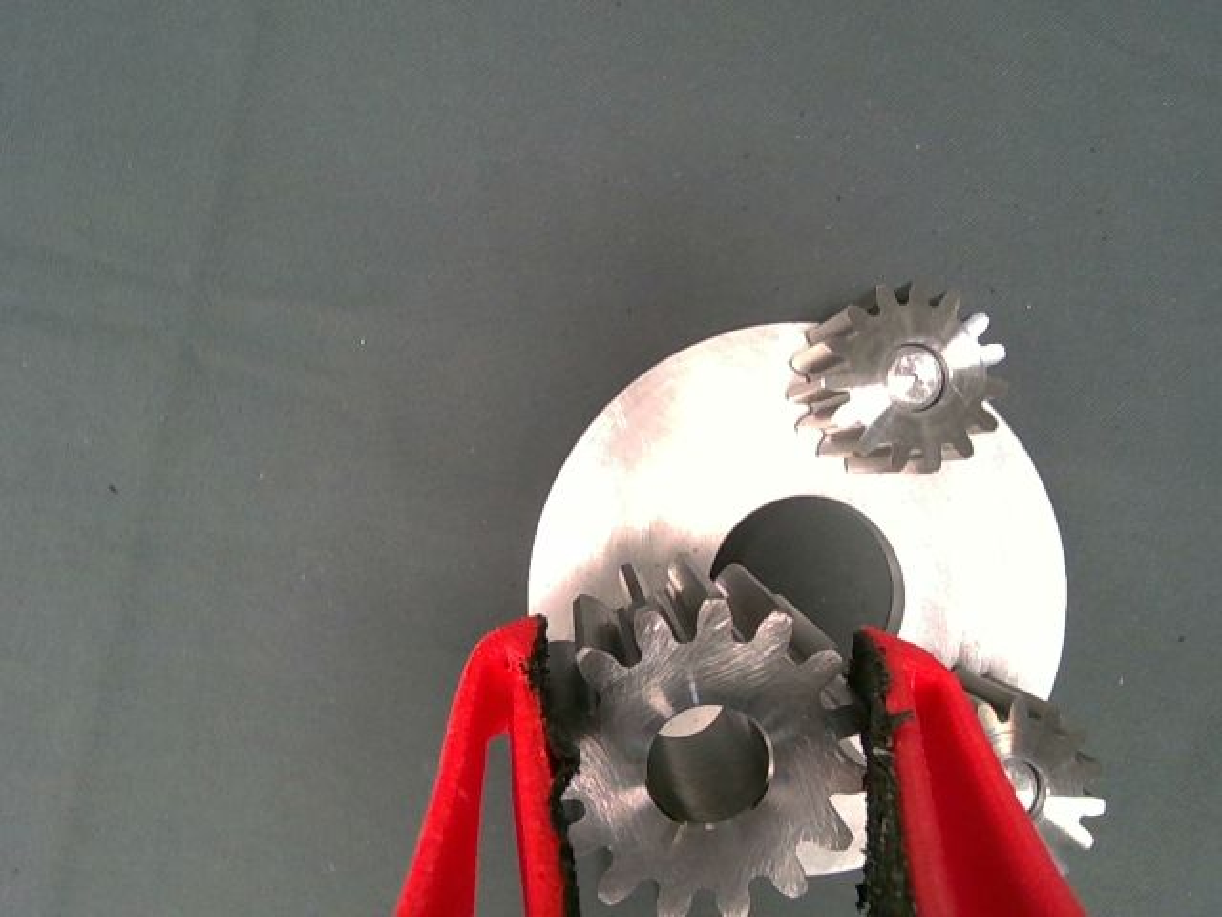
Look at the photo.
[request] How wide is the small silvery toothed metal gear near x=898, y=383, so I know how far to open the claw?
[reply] about 4.2 cm
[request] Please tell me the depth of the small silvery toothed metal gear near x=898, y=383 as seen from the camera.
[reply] about 15.8 cm
